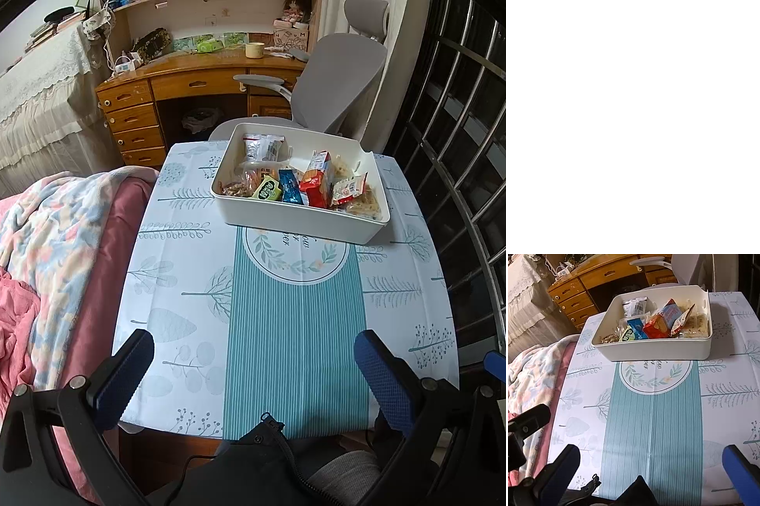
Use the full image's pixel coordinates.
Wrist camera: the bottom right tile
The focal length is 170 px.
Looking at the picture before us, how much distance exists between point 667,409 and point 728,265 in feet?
2.106

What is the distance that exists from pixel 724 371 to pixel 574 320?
5.046 feet

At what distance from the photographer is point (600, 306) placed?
1.462 meters

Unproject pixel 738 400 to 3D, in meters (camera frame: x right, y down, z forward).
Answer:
(0.238, 0.042, 0.331)

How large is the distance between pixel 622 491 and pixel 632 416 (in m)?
0.182

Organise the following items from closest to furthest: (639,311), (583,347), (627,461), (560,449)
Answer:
(627,461) < (560,449) < (639,311) < (583,347)

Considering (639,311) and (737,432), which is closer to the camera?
(737,432)

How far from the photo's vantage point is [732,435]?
0.300 metres

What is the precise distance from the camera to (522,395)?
850 mm

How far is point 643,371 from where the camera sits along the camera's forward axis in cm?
46.6

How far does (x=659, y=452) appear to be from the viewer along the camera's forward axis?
341 mm

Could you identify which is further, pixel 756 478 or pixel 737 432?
pixel 737 432

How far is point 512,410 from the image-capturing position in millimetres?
828

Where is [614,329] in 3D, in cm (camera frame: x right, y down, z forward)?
(-6.8, -17.4, 56.2)

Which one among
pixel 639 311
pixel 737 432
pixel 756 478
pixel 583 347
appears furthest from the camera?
pixel 583 347

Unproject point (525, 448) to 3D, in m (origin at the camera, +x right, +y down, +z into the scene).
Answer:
(-0.527, 0.308, 0.638)

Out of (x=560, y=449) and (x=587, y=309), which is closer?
(x=560, y=449)

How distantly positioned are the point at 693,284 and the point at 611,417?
67.8cm

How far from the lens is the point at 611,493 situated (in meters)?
0.325

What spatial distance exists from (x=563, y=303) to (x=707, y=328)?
1426mm

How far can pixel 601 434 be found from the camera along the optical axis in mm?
413

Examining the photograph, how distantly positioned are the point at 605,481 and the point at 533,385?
751 mm

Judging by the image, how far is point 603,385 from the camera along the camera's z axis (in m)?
0.493
